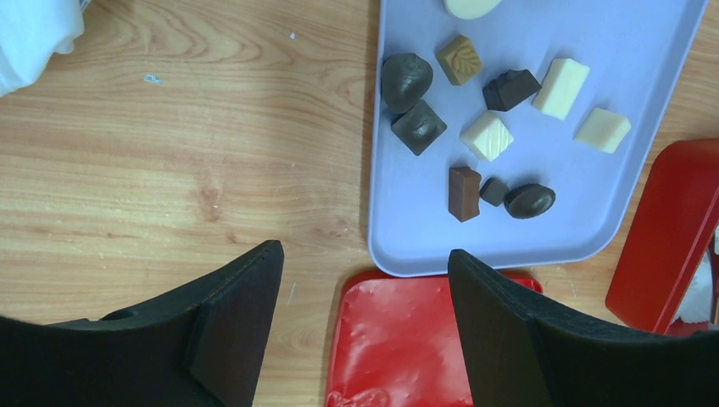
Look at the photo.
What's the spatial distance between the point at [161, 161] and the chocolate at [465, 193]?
0.199m
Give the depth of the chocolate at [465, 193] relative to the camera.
0.255m
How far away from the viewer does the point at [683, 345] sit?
0.041m
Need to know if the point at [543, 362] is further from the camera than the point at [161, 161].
no
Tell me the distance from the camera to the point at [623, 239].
0.340m
